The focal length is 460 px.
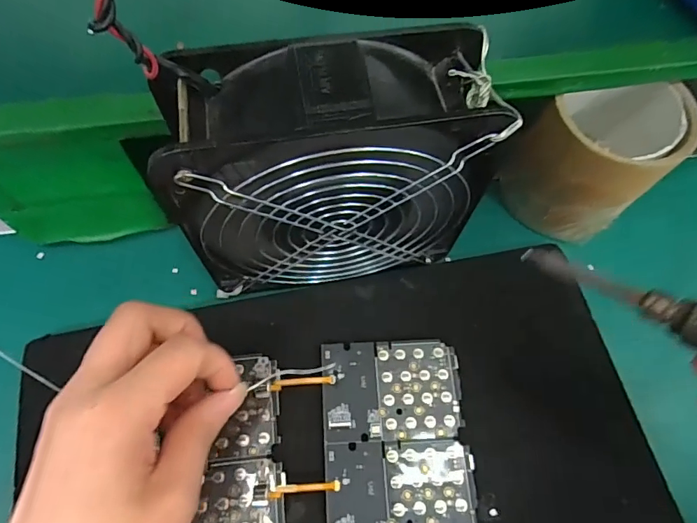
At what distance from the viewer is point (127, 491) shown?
0.549 ft

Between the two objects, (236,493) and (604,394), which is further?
(604,394)

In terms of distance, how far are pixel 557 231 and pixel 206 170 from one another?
0.24m

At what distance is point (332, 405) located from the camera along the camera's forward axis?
26.3 cm

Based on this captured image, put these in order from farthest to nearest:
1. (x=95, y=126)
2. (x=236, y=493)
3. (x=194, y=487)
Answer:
(x=236, y=493) → (x=95, y=126) → (x=194, y=487)

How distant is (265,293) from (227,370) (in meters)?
0.08

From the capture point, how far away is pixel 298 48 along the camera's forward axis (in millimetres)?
189

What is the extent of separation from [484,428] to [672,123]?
21.1 centimetres

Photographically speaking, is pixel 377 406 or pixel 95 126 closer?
pixel 95 126

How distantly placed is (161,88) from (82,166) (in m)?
0.08

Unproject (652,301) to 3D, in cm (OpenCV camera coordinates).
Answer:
(11.6, 1.5, 17.5)

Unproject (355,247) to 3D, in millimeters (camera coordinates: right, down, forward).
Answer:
(4, -8, 263)

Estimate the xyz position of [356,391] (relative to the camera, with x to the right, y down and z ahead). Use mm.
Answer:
(5, 75, 267)

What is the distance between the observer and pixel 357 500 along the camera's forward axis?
0.24m

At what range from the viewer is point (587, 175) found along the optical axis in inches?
10.18

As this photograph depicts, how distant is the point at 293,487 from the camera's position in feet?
0.81

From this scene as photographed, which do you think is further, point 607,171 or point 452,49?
point 607,171

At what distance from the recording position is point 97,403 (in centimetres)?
16.8

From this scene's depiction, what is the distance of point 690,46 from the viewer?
0.846 feet

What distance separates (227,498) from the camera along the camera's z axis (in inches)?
9.52

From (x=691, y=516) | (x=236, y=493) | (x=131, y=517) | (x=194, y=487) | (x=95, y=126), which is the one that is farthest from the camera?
(x=691, y=516)

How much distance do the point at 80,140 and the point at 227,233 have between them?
8.5 centimetres

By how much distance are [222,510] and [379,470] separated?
3.34 inches
